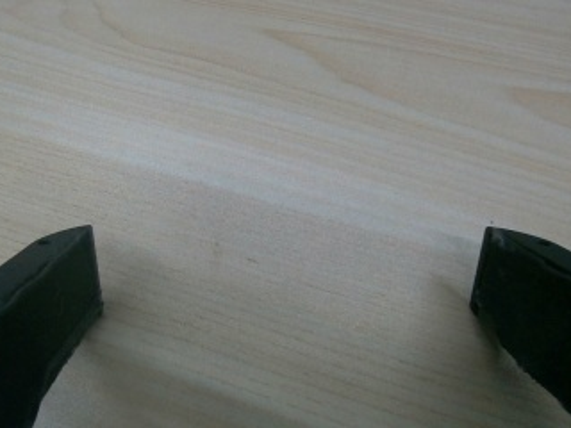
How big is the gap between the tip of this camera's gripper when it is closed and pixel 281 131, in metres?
0.034

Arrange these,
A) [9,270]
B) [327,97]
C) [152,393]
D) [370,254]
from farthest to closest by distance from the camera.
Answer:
[327,97] → [370,254] → [152,393] → [9,270]

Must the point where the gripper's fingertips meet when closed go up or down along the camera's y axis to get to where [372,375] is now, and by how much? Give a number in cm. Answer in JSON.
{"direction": "down", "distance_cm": 3.2}

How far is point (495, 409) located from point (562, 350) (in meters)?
0.031

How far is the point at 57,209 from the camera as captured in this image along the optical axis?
4.12 inches

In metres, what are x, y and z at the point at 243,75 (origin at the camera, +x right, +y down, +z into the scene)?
(-0.015, -0.048, 0.133)

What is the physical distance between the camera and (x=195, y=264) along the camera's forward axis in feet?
0.332

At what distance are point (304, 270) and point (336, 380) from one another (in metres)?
0.028

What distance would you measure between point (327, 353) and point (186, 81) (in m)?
0.097

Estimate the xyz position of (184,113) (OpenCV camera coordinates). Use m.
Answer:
(-0.033, -0.033, 0.124)

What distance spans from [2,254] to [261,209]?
0.233 ft

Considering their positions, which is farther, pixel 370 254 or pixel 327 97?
pixel 327 97

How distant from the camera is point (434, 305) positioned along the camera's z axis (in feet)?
0.336

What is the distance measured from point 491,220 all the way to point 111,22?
0.147 metres

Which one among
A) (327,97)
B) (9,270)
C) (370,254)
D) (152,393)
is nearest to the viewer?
(9,270)

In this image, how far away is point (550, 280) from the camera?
0.233 feet

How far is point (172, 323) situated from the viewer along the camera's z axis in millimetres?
94

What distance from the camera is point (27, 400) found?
0.057 meters

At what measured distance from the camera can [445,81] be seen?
0.456 feet

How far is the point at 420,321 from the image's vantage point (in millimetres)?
100

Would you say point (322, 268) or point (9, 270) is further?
point (322, 268)

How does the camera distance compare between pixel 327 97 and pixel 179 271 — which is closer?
pixel 179 271

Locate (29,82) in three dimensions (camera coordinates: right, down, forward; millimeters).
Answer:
(-88, -45, 125)

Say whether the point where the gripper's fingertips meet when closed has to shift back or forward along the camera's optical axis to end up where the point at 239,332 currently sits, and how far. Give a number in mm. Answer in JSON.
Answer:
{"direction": "back", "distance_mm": 18}

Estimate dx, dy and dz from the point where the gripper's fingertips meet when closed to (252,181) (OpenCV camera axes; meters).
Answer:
(-0.009, -0.016, 0.001)

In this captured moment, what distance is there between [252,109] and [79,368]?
89 mm

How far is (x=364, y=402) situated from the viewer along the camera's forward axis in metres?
0.090
